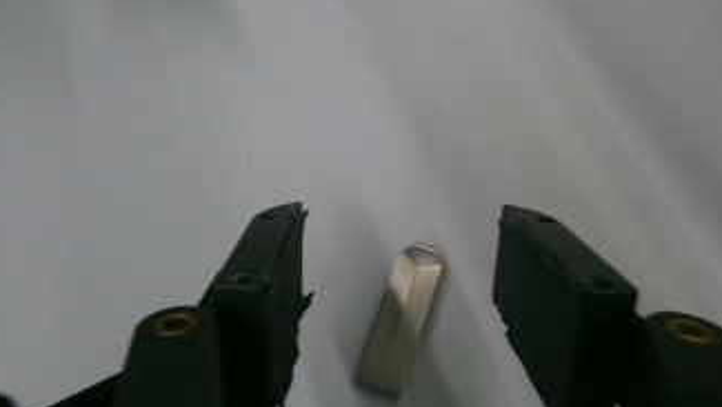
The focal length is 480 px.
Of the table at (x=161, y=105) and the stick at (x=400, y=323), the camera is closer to the stick.
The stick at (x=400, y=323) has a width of 12 millimetres.
